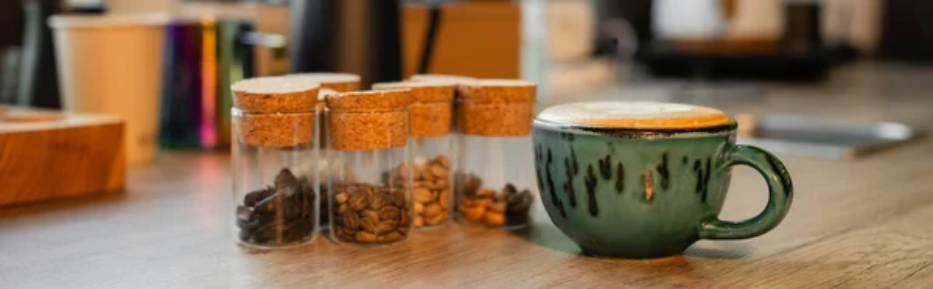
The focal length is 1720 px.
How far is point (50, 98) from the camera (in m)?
1.204
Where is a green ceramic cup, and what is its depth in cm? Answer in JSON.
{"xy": [649, 187], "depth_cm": 77.8}
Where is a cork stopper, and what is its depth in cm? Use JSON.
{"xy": [369, 120], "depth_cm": 82.2}
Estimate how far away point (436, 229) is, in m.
0.882
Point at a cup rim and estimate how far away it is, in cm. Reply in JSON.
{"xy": [635, 131], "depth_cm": 77.0}
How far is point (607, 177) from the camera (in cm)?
77.9
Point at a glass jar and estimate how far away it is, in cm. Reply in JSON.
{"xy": [274, 162], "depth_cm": 85.2}
